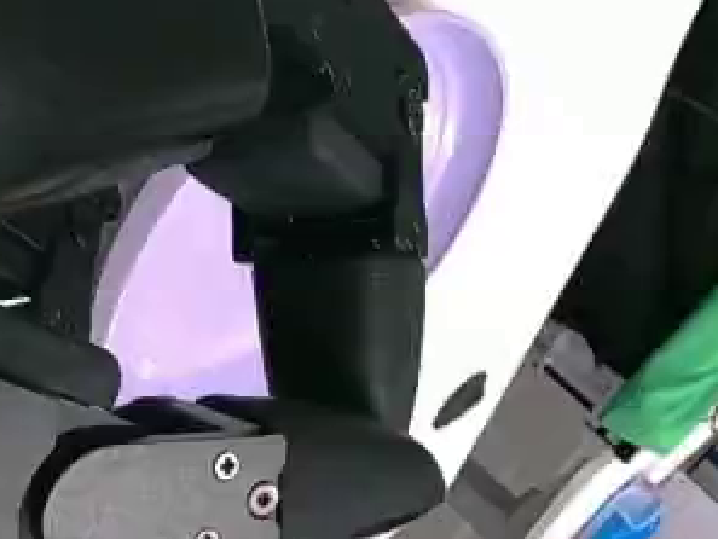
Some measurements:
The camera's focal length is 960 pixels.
<question>In this picture, how far from the camera is the plate at <455, 126>?
1. 158 cm 2. 78 cm 3. 39 cm</question>
<answer>3</answer>
<question>Which of these is closer to the viewer: point <552, 225> or point <484, 151>?
1. point <484, 151> 2. point <552, 225></question>
<answer>1</answer>
<question>quick q: point <610, 409> under 50 cm from the cam?
1. No 2. Yes</question>
<answer>1</answer>
